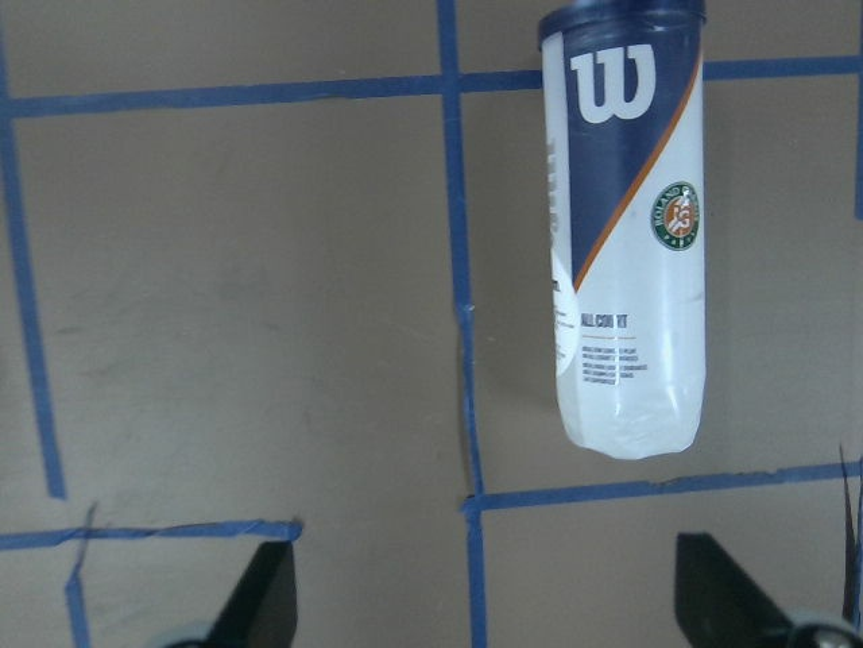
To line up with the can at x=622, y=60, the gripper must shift right.
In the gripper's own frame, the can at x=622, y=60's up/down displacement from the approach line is 16.1 cm up.
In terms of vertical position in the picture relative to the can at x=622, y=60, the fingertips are further down.
